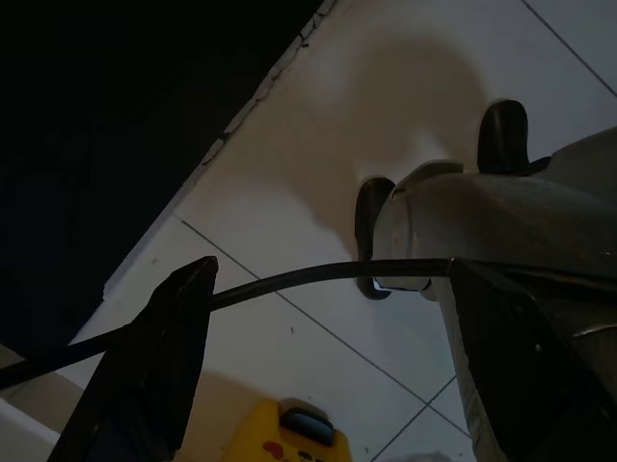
**Could you estimate how far pixel (591, 444) is from the camera? Give it in inches.**
2.4 inches

**what is distance of pixel (357, 426) to the camera
Give it in inches.**
26.2 inches

**How much distance separates the camera from pixel (496, 28)? Give it in inches.**
22.6 inches

**What distance separates pixel (591, 444) from pixel (357, 426)? Give it in inches.**
26.9 inches

**Estimate depth: pixel (498, 145). Give it in inches.**
22.3 inches

**Guess how far pixel (113, 291) is from the lens. Give it in inches.**
23.9 inches

**What depth does the camera see pixel (345, 330) at? Give it in inches.**
25.2 inches

**Pixel (402, 112) — depth? Give it in inches.**
23.0 inches

